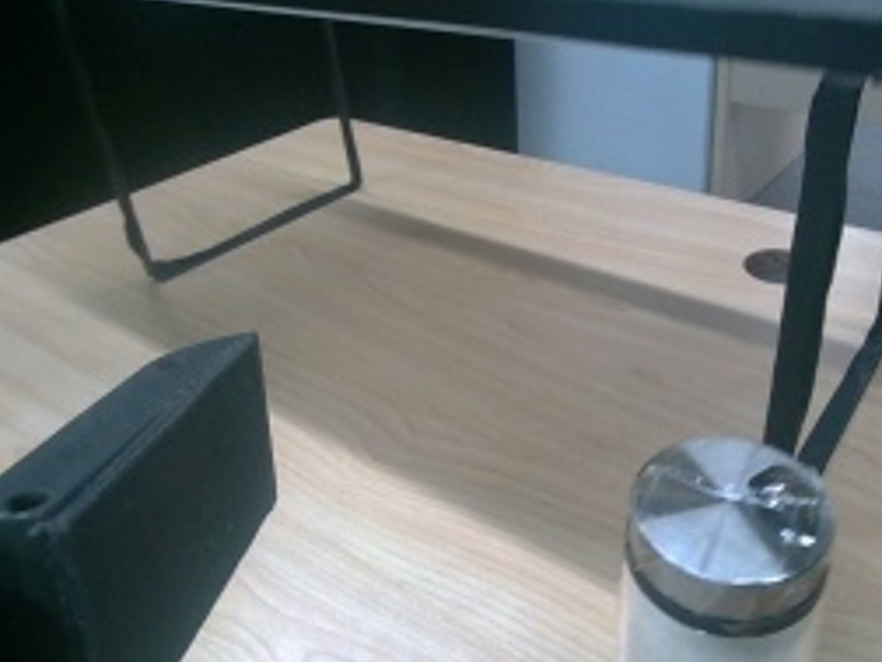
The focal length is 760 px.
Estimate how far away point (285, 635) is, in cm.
36.7
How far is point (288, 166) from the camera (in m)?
0.91
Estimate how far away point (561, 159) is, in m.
2.29
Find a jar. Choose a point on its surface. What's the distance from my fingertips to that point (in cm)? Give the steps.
Where the fingertips would meet: pixel (608, 356), depth ≈ 11.2 cm
Jar: pixel (733, 513), depth ≈ 22.9 cm
Ahead = object depth − fingertip depth = 22.9 − 11.2 = 11.7 cm
Right of the fingertips ≈ 4.7 cm
Down from the fingertips ≈ 5.4 cm
Distance = √(ahead² + right² + down²) = √(11.7² + 4.7² + 5.4²) = 13.7 cm
